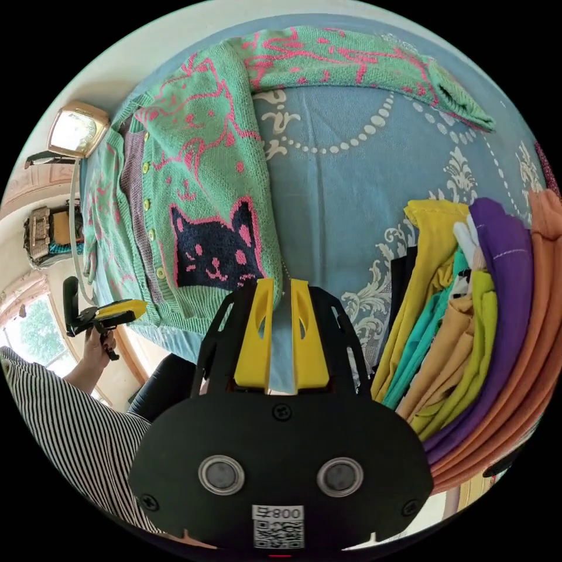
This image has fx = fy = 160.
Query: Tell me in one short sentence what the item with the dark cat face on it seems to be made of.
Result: It seems to be made of knitted yarn.
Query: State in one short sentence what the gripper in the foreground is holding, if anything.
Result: The gripper doesn't appear to be holding anything, as its yellow fingers are apart with nothing gripped between them.
Query: What's the distance to the spot at 401,339 from the camera position in centimetres?
Result: About 19.6 centimetres from the camera.
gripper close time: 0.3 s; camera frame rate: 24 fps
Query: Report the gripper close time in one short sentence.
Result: The gripper close time is 0.3 s.
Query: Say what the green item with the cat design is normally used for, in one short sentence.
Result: It is worn on the upper body to keep warm.
Query: Find the distance between the bedcover seen at 345,199 and the spot seen at 205,193. Use centimetres.
Result: ~24.2 centimetres
Query: Of the bedcover seen at 345,199 and the spot seen at 205,193, which one is farther from the camera?
Result: The farther one is the spot seen at 205,193.
